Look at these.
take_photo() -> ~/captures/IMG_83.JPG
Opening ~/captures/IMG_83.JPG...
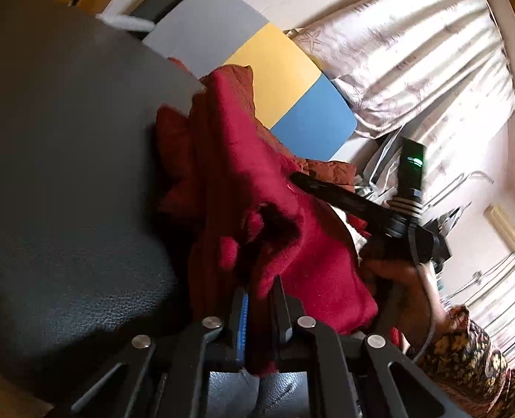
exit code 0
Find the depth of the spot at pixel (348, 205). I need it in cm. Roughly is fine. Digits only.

19

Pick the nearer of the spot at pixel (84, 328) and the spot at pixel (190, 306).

spot at pixel (84, 328)

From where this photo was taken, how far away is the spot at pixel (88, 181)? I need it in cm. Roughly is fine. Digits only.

12

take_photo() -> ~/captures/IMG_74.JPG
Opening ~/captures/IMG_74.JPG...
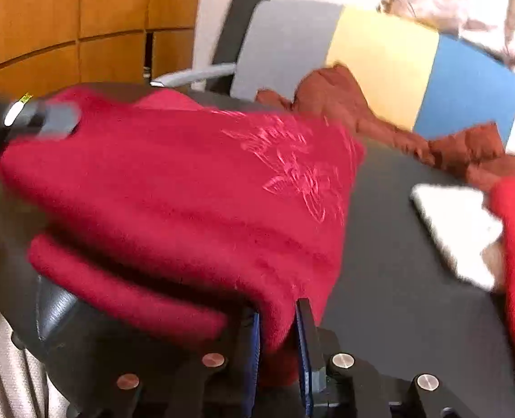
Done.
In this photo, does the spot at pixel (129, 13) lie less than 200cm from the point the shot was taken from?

yes

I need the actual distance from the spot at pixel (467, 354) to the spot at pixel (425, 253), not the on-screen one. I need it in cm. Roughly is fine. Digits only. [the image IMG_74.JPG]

12

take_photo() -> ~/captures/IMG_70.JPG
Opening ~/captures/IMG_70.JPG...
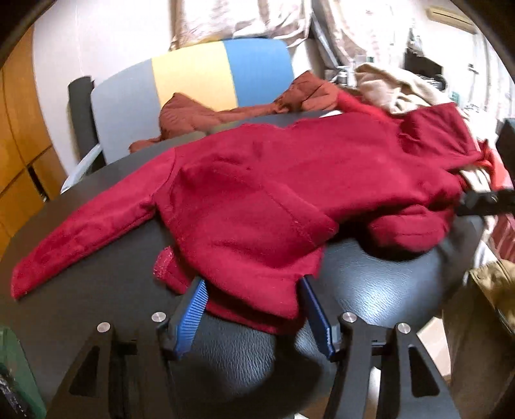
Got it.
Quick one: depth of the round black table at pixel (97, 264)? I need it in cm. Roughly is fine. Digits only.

19

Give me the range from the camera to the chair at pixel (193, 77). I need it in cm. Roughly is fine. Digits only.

75

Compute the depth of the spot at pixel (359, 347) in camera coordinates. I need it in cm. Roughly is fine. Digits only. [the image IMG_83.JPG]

7

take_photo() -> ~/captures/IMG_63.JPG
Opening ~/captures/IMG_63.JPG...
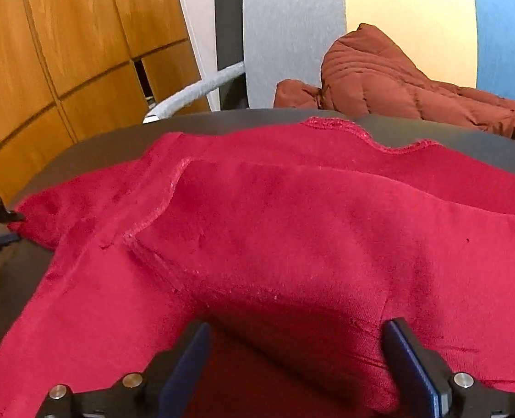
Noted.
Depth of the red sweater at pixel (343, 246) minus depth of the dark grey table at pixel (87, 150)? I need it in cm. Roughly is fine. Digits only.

-44

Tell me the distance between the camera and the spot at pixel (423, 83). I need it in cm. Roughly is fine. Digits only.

50

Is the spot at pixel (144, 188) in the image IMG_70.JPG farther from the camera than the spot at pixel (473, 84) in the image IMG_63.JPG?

no

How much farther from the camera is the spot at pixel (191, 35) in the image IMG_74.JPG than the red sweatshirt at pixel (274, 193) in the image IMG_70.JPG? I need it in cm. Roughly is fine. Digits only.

125

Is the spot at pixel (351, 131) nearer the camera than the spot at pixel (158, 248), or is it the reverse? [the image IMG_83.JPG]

spot at pixel (158, 248)

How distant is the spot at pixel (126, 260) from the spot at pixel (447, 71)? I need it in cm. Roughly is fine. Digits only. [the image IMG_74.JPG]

109

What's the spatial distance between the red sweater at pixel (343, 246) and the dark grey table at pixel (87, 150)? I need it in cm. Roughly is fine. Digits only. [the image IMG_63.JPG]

65

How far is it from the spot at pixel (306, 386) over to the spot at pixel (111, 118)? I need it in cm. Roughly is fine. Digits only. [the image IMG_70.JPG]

116

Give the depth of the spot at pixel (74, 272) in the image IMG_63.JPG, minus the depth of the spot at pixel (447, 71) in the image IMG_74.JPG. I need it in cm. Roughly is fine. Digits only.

-55

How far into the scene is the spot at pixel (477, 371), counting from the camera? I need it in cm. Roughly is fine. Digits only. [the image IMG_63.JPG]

8

